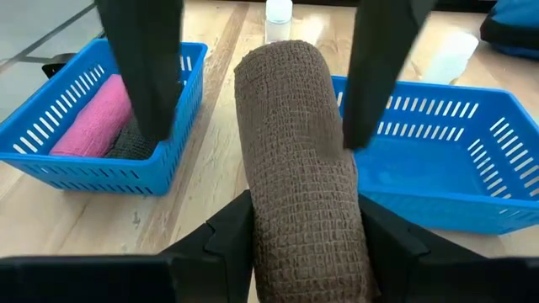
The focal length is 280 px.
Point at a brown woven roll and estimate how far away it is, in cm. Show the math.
Location: (294, 144)
Endpoints: (248, 180), (355, 168)
Span in the image = sqrt((355 - 248)^2 + (180 - 168)^2) = 108 px
Actual span: about 3.6 cm
Depth = focal length * actual span / span in the image = 280 * 3.6 / 108 = 9.3 cm
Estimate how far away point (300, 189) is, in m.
0.08
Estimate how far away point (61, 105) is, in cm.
22.0
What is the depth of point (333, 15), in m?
0.44
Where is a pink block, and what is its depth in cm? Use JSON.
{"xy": [93, 122], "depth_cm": 21.7}
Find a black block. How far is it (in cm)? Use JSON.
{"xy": [135, 144], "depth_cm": 20.4}
